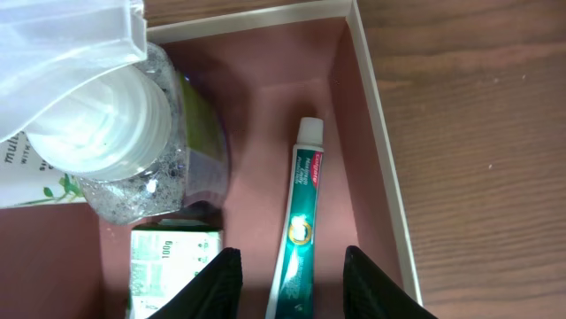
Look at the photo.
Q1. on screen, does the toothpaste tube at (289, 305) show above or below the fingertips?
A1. In the photo, the toothpaste tube at (289, 305) is below the fingertips.

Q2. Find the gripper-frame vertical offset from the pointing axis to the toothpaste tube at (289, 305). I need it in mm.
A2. Nudge it 95 millimeters down.

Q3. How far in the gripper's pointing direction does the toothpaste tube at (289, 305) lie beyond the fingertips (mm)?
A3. Still 55 millimeters.

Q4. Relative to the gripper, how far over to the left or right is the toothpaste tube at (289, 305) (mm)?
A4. Best guess: 4 millimeters right.

